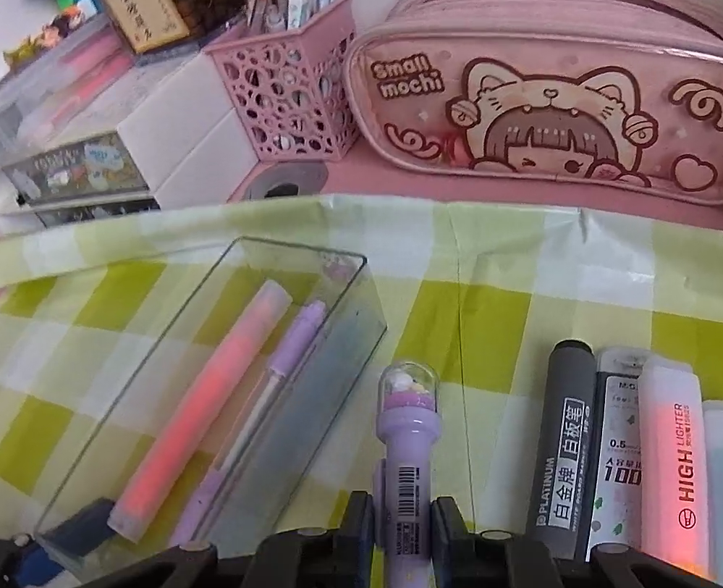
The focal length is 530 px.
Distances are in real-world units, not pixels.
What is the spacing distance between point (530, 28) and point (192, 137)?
0.214 metres

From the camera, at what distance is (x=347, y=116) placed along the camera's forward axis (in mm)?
364

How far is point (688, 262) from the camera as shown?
214mm

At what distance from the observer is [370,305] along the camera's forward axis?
0.240m

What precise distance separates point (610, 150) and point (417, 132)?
10.7cm

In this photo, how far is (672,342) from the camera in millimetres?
207

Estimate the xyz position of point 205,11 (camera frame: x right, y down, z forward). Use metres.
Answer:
(-0.106, -0.194, 0.320)

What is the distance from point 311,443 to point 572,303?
5.20 inches

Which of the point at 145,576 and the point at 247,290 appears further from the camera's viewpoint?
the point at 247,290

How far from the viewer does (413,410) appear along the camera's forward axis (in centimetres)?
14.2

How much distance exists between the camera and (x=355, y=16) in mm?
346

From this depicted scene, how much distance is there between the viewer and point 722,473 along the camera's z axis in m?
0.150

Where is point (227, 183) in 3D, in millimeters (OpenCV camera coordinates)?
(-93, -79, 366)

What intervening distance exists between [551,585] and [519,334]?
0.550 feet

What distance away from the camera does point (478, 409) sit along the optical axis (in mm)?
211

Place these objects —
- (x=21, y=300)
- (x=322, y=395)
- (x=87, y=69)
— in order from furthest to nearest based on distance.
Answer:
(x=21, y=300) → (x=87, y=69) → (x=322, y=395)

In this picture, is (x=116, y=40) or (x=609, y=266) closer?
(x=609, y=266)

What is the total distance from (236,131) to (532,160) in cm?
20.6

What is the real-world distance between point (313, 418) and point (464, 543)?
127mm

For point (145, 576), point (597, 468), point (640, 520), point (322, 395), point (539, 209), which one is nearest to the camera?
point (145, 576)

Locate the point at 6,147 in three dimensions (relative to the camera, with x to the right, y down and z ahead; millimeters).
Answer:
(-240, -110, 300)

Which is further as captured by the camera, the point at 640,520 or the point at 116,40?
the point at 116,40

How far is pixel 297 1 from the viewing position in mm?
282
